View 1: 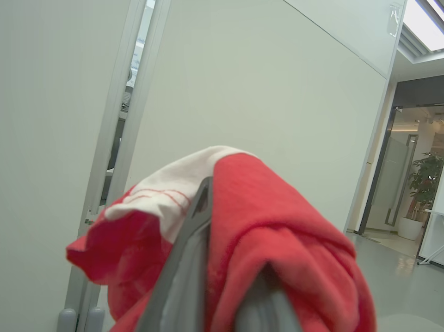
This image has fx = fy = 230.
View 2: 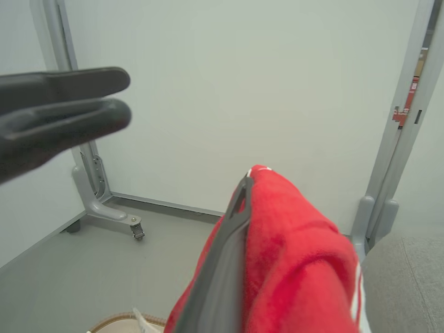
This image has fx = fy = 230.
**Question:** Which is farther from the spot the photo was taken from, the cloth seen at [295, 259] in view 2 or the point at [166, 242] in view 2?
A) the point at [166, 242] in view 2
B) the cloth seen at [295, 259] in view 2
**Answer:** A

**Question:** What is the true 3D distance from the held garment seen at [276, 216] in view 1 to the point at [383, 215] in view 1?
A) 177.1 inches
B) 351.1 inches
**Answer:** A

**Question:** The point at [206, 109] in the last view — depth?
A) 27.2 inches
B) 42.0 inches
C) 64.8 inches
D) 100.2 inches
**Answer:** A

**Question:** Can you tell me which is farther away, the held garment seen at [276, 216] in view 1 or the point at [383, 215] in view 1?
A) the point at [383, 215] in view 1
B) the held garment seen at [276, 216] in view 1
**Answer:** A

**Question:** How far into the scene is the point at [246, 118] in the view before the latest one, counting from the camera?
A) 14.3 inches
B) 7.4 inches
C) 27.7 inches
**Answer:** C

